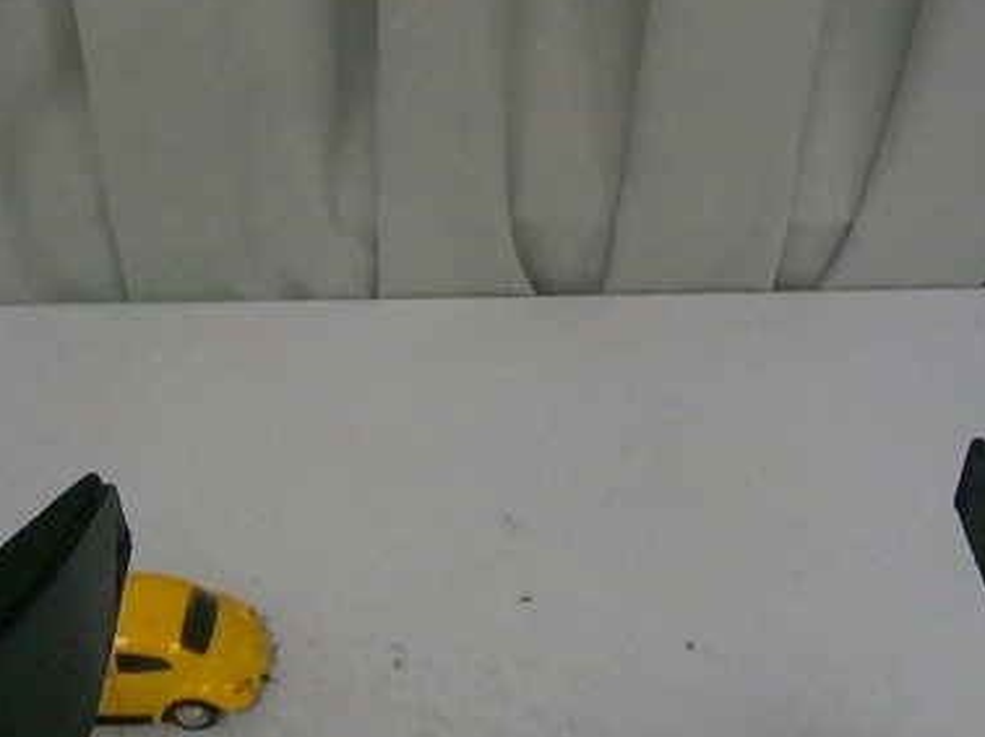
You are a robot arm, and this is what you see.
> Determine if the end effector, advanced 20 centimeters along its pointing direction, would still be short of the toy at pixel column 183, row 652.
no
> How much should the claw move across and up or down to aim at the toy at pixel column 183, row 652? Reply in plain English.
Just 8.1 centimeters left and 20.4 centimeters down.
